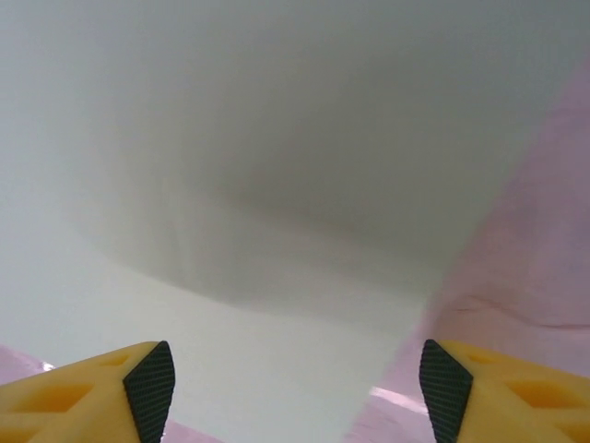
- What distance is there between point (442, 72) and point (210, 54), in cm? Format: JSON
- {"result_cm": 5.0}
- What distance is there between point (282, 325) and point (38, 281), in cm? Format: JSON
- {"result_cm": 8.9}
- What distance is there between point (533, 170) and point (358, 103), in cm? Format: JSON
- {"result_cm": 3.9}
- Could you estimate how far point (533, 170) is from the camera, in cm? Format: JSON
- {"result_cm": 7.5}
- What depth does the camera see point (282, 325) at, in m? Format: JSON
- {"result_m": 0.108}
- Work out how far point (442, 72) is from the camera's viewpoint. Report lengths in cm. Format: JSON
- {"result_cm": 7.2}
